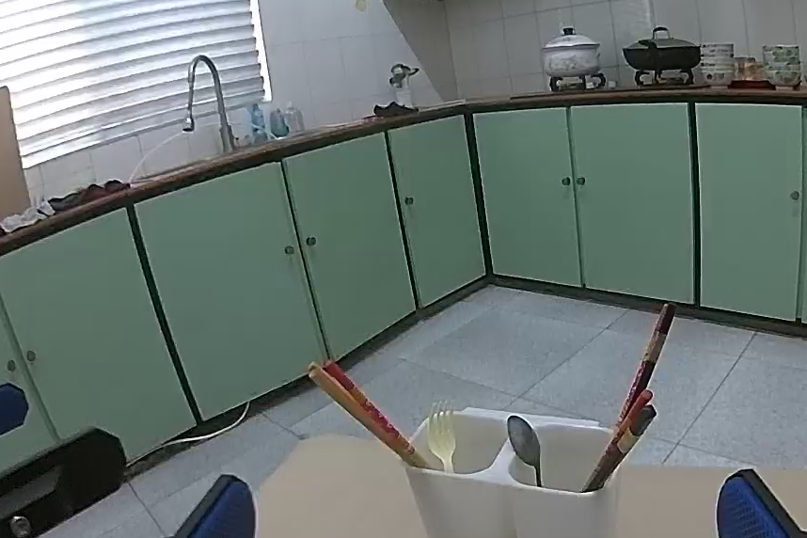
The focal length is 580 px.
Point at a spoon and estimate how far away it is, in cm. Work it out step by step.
Pixel: (524, 441)
Edge pixels: (511, 415), (541, 474)
Size in pixels = √((541 - 511)² + (474 - 415)²) = 66 px
Physical size ≈ 4.8 cm
Depth = focal length × physical size / size in pixels = 580 × 4.8 / 66 = 42.2 cm
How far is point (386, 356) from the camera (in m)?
2.020
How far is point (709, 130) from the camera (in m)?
1.652
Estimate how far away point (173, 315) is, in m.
1.478
